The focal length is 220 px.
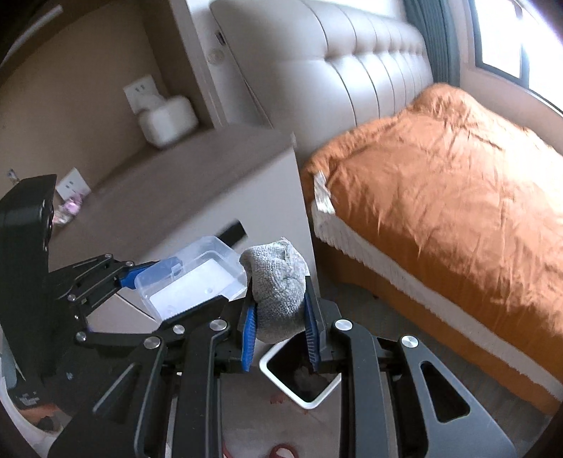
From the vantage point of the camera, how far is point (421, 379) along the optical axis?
1.70 inches

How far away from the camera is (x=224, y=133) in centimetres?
35.4

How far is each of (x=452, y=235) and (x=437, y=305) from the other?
0.600 ft

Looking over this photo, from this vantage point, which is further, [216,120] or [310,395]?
[310,395]

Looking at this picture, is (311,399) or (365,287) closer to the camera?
(311,399)

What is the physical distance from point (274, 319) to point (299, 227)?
33.6 centimetres

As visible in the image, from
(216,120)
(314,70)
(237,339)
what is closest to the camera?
(237,339)

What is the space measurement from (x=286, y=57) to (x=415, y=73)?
1037 mm

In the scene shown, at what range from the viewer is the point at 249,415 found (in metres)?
0.615

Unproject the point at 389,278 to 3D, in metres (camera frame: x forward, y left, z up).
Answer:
(0.520, -0.287, -0.132)

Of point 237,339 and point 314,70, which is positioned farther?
point 314,70

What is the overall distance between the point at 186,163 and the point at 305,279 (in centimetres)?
28.5

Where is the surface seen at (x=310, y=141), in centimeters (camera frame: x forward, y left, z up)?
(60.0, -8.5, 25.7)

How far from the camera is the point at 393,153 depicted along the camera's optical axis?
24.97 inches

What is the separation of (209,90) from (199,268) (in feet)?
1.153

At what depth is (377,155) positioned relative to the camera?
637mm

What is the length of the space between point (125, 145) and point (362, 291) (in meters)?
1.031

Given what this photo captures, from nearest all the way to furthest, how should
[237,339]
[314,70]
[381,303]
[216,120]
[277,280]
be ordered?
[237,339]
[277,280]
[216,120]
[314,70]
[381,303]

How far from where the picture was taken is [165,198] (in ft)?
0.804

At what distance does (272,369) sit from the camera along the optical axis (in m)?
0.519

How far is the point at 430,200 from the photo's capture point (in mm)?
482

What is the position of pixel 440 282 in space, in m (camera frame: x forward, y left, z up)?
(0.402, -0.376, -0.126)

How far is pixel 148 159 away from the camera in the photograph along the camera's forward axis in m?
0.386
